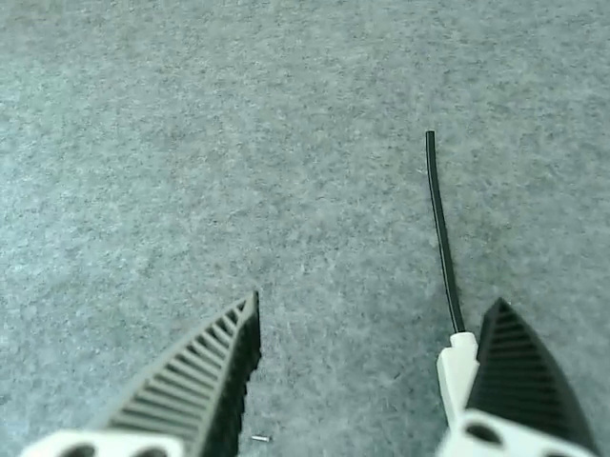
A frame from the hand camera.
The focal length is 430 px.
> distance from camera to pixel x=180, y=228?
It's about 10.9 inches away.
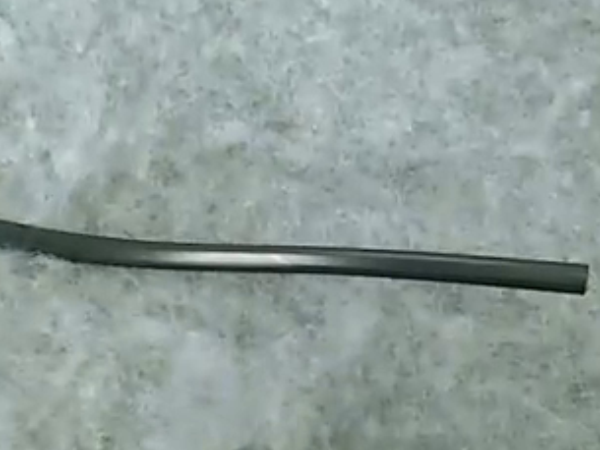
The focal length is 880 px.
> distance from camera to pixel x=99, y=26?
It's about 7.4 inches away.
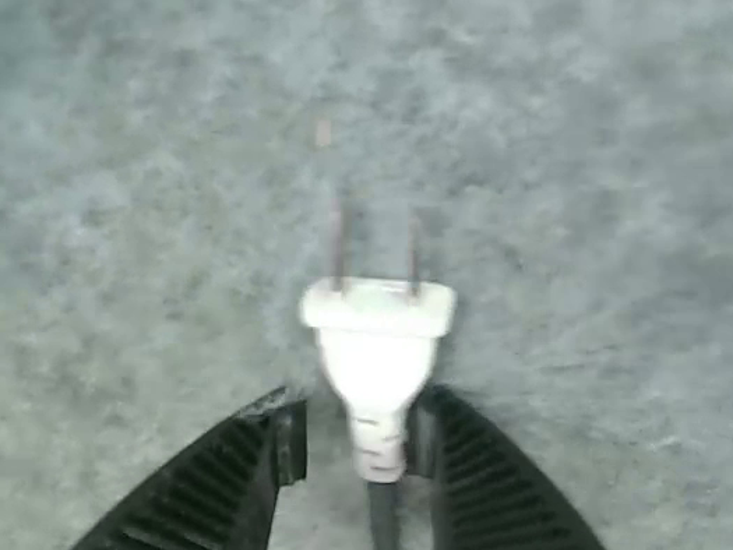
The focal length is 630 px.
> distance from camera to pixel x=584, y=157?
It's about 3.9 inches away.
